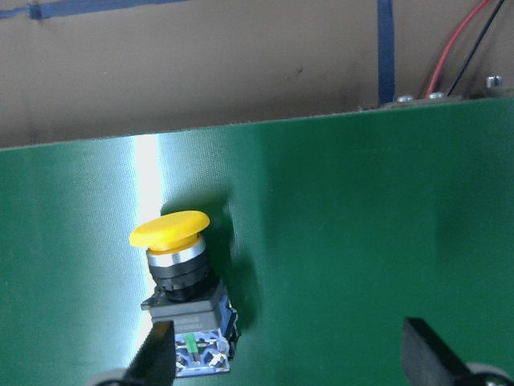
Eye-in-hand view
- Check: the yellow button lies to the left of the end effector? Yes or no?
= yes
- From the fingertips, how far forward (along the gripper axis) is the yellow button (mm)?
= 19
